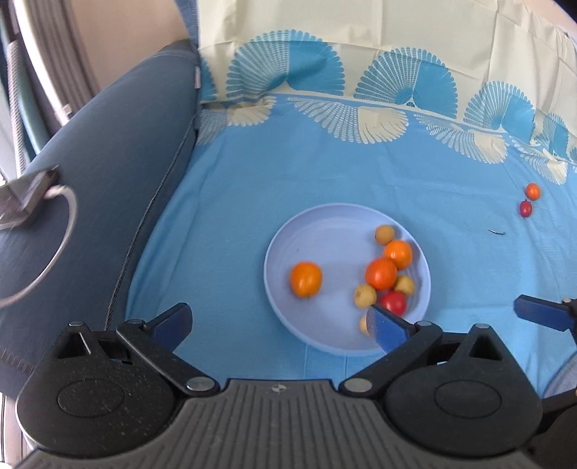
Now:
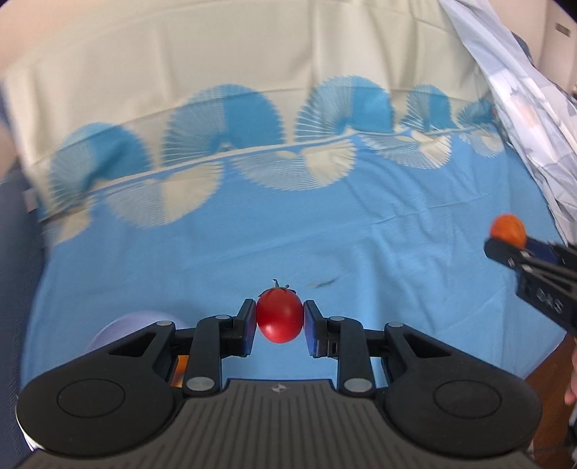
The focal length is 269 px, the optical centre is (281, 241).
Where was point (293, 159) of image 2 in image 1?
[463, 133]
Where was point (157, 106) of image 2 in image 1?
[365, 42]
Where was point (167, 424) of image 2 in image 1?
on the gripper
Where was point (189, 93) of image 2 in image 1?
[395, 44]
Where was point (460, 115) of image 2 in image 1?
[572, 151]
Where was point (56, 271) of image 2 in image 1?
[222, 150]
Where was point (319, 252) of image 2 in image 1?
[493, 209]
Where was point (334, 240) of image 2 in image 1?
[501, 205]
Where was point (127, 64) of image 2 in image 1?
out of view
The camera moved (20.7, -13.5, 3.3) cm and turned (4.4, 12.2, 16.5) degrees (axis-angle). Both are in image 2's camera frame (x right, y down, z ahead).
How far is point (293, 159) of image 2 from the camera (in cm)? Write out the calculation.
In image 1: (463, 133)
Lens distortion: too large to triangulate
Depth ~ 54.9 cm
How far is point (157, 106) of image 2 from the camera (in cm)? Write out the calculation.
In image 1: (365, 42)
Lens distortion: too large to triangulate
Depth ~ 44.5 cm
